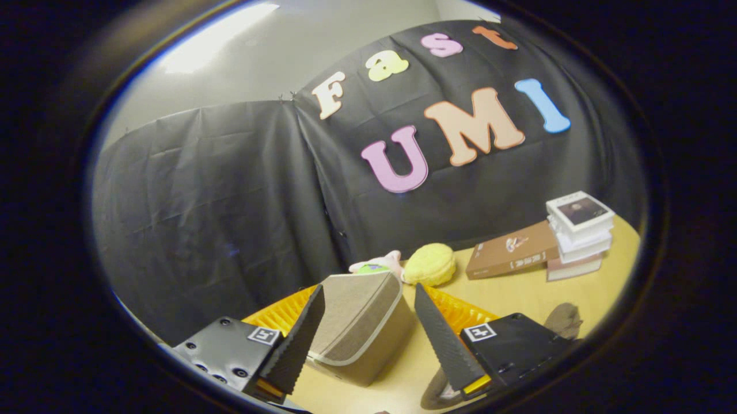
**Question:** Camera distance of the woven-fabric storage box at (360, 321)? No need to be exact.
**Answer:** That's 25 centimeters.

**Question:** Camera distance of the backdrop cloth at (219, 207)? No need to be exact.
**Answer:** That's 66 centimeters.

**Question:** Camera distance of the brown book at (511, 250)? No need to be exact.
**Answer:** That's 39 centimeters.

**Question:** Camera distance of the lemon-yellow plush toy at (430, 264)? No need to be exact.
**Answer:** That's 49 centimeters.

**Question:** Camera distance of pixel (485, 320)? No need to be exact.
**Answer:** That's 8 centimeters.

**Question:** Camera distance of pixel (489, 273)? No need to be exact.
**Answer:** That's 40 centimeters.

